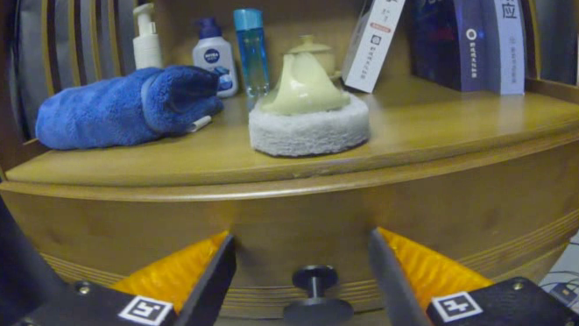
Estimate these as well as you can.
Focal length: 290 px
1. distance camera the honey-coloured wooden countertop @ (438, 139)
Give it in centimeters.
15.2
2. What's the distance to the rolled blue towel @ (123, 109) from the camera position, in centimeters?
19.2
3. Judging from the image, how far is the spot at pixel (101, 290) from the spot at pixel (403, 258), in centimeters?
12.4
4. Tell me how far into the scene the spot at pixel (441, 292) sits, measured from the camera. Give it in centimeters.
8.5
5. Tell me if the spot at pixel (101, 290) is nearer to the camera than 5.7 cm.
No
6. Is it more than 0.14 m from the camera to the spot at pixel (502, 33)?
Yes
